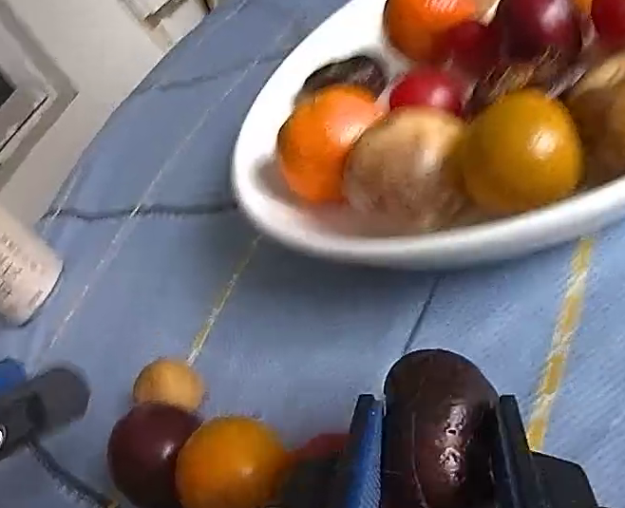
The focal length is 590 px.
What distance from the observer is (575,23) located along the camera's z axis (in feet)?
0.676

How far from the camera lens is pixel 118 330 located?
0.310 m

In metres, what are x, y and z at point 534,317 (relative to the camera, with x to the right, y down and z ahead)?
(0.065, 0.019, 0.164)

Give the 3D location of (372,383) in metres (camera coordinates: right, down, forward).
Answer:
(0.019, 0.042, 0.185)

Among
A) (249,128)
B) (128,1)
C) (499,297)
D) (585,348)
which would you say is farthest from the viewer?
(128,1)

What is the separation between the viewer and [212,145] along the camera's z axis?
0.399 m

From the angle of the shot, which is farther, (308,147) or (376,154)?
(308,147)

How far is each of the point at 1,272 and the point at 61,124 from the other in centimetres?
113.1

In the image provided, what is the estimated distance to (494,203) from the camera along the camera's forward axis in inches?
6.70

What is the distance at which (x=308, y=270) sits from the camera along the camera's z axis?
244 millimetres

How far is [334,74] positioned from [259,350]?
14.3 centimetres

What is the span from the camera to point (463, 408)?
0.113 meters

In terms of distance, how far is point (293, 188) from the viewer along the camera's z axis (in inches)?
9.30

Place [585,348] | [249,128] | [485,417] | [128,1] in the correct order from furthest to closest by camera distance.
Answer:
[128,1] > [249,128] > [585,348] > [485,417]

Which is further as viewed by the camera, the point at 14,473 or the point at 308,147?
the point at 14,473

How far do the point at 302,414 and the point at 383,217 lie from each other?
0.071m

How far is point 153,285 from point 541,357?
8.86 inches

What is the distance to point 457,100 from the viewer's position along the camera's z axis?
0.214 metres

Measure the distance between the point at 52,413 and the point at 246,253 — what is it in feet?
0.429

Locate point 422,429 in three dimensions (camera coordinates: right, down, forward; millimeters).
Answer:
(21, 35, 111)

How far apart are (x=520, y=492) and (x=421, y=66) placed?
23.3 centimetres

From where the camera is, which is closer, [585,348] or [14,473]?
[585,348]

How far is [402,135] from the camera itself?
18.4 cm
